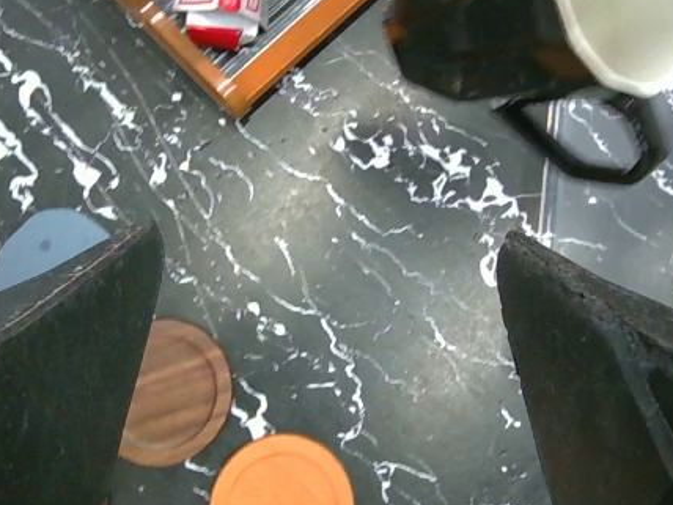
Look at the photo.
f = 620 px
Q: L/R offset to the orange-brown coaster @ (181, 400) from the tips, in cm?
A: Left: 9.4cm.
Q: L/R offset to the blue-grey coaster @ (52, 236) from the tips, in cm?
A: Left: 18.3cm.
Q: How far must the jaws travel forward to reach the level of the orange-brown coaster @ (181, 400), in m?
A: 0.052m.
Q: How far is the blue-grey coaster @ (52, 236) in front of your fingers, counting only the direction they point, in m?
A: 0.138m.
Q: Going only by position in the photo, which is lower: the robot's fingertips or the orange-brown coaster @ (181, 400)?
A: The orange-brown coaster @ (181, 400).
